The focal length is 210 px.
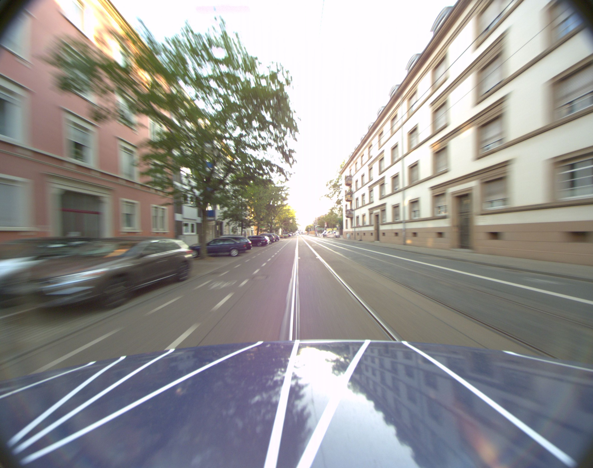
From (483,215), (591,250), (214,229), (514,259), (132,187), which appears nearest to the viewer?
(591,250)

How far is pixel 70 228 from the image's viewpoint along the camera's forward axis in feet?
38.5

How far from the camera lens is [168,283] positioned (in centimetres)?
655

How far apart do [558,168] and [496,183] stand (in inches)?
106

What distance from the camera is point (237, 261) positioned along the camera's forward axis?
44.0 ft

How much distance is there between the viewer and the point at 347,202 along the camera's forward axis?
43.6 m

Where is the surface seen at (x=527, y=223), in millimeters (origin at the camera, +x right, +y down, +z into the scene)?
(10412, -578, 9413)

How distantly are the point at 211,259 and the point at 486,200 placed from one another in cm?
1675

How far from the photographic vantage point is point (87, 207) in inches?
461

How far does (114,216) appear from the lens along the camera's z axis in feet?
39.9

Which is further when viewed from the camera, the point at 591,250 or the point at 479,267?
the point at 479,267

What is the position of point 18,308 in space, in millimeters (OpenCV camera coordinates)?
(-5095, 1323, 3805)

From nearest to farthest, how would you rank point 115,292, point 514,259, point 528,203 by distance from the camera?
point 115,292
point 528,203
point 514,259

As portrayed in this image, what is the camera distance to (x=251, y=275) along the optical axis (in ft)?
28.7

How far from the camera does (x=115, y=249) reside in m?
5.39

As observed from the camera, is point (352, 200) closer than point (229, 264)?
No

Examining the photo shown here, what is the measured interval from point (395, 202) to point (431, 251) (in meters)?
8.33

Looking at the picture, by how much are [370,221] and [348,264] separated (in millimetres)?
21607

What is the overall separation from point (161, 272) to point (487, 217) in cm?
1556

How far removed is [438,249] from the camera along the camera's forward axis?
50.9 feet

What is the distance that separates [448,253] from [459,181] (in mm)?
4688

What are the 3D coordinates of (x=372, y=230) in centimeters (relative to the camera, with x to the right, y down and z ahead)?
(1053, -89, 2950)

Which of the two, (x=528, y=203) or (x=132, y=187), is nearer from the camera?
(x=528, y=203)
